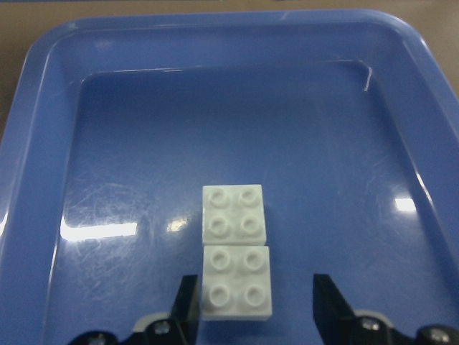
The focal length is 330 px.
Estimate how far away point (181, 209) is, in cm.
19.3
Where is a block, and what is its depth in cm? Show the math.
Location: (237, 273)
Opposite edges: (237, 246), (237, 319)
Span in pixels = 319 - 246 = 73 px
Real span ≈ 3.3 cm
Distance from the camera = focal length · real span / span in pixels = 330 · 3.3 / 73 = 14.9 cm
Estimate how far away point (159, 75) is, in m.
0.246
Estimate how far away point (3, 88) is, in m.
0.236
